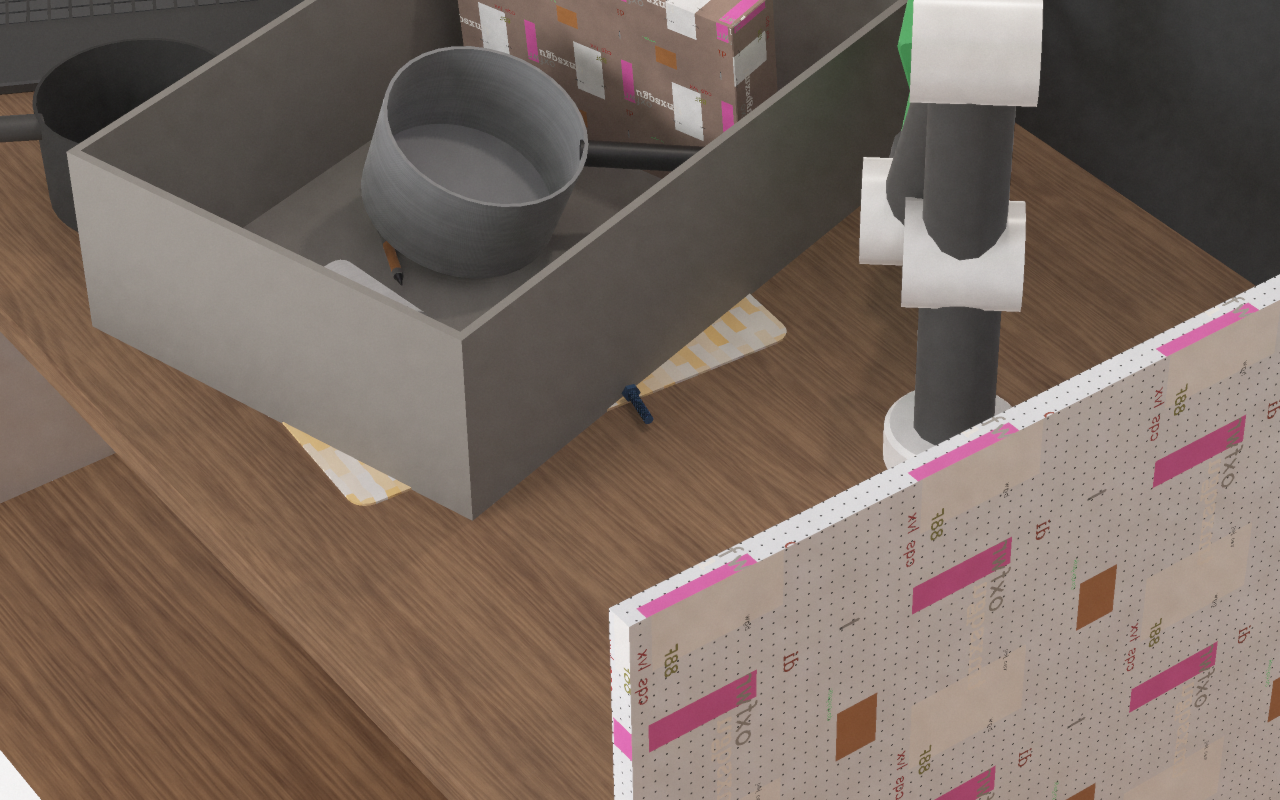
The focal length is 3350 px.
the bolt located at (637, 402) depth from viewpoint: 2.59 metres
the pot located at (483, 161) or the spot at pixel (992, 666) in front: The spot at pixel (992, 666)
lens-to-spot at pixel (151, 245) distance: 2.58 metres
the spot at pixel (61, 67) distance from lens: 2.82 metres
3D distance between the pot located at (483, 161) and the bolt located at (637, 402): 0.31 metres
true distance the spot at pixel (992, 666) to the spot at pixel (1014, 73): 0.40 metres
the spot at pixel (980, 382) z-depth: 2.47 metres
real distance the spot at pixel (772, 307) to the spot at pixel (151, 245): 0.50 metres
